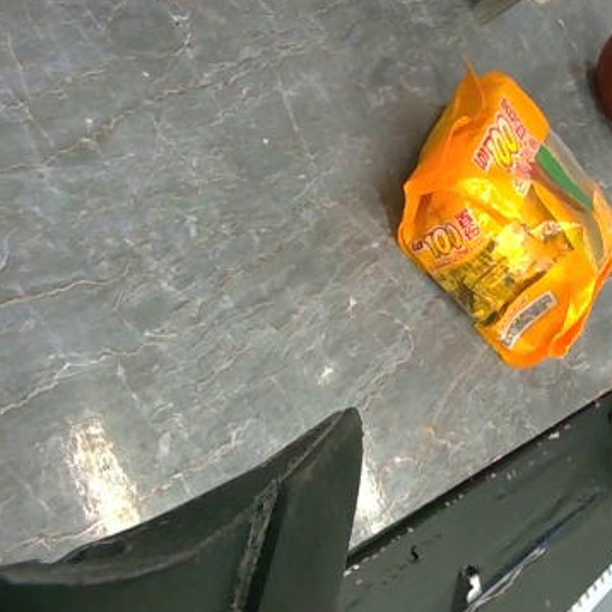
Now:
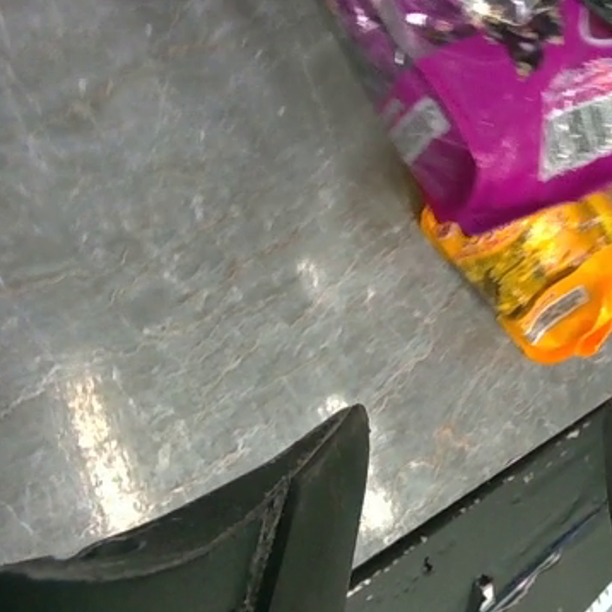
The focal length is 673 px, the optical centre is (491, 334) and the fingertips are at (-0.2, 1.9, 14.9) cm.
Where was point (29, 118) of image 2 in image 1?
[44, 150]
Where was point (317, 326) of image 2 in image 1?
[302, 331]
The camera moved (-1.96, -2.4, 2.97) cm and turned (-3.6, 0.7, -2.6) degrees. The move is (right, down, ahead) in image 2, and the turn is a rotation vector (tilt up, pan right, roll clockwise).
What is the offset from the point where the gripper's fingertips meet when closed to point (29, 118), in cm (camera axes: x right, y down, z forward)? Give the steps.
Match in image 1: (44, 150)
Lens distortion: small
With the camera's turn undone = (44, 150) rotated by (3.6, -0.7, 2.6) degrees = (33, 81)
Parallax in y = 81 - 118 = -37 px
Pixels from centre = 81 - 334 = -253 px
Depth = (focal length × move down - pixels from centre × move ahead) / parallax = (673 × (-2.4) - (-253) × 2.97) / (-37) = (-1615.2 - (-751.41)) / (-37) = -863.79 / (-37) = 23.3 cm
Right of the camera ≈ -16.3 cm
Down from the camera ≈ -7.6 cm
From the fingertips = (right, down, depth) - fingertips = (-16.3, -7.6, 23.3) - (-0.2, 1.9, 14.9) = (-16.1, -9.5, 8.4) cm
Between the fingers? no
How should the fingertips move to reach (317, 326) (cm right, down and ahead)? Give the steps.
Match in image 1: (302, 331)
Lens distortion: small
With the camera's turn undone = (302, 331) rotated by (3.6, -0.7, 2.6) degrees = (294, 280)
Parallax in y = 280 - 326 = -46 px
Pixels from centre = 280 - 334 = -54 px
Depth = (focal length × move down - pixels from centre × move ahead) / parallax = (673 × (-2.4) - (-54) × 2.97) / (-46) = (-1615.2 - (-160.38)) / (-46) = -1454.82 / (-46) = 31.6 cm
Right of the camera = (x - centre x) × depth / focal length = (317 - 491) × 31.6 / 673 = -8.2 cm
Down from the camera = (y - centre y) × depth / focal length = (326 - 334) × 31.6 / 673 = -0.4 cm
From the fingertips = (right, down, depth) - fingertips = (-8.2, -0.4, 31.6) - (-0.2, 1.9, 14.9) = (-8.0, -2.3, 16.7) cm
Between the fingers? no
